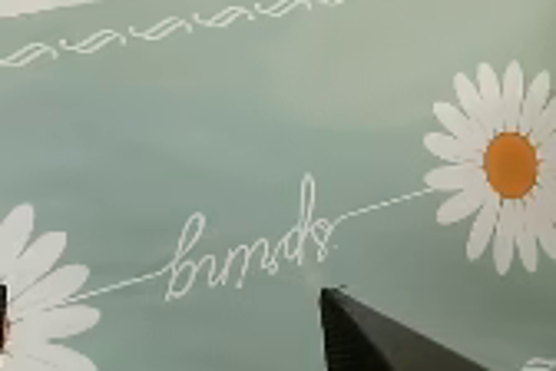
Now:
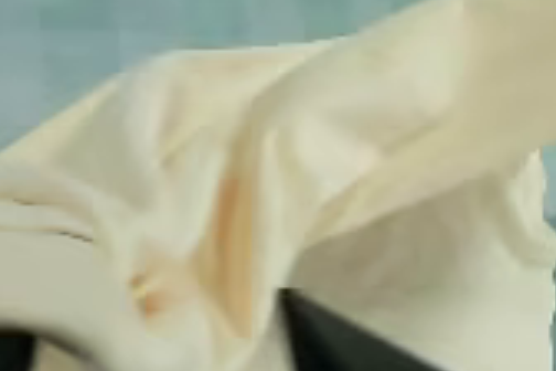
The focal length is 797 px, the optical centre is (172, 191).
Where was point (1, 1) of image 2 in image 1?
out of view
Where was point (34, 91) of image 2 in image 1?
out of view
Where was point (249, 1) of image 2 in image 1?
out of view
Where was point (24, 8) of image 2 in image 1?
out of view
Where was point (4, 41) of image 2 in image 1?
out of view
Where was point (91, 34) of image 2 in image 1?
out of view
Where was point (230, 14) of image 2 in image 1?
out of view
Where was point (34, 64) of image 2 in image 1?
out of view
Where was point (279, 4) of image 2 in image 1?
out of view
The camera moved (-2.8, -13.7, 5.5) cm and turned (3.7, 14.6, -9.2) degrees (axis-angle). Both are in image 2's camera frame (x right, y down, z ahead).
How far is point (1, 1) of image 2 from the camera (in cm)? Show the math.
Same point in image 1: out of view, so can't triangulate
Depth by eye ~ 33.1 cm
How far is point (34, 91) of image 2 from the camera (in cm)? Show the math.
Same point in image 1: out of view, so can't triangulate
Depth by eye ~ 33.7 cm
